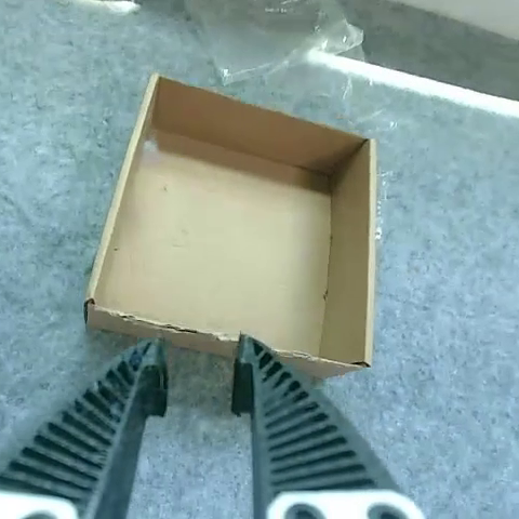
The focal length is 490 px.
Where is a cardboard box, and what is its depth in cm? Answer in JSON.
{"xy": [238, 231], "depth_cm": 32.5}
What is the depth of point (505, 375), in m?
0.333
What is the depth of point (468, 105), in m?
0.433
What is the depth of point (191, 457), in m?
0.267
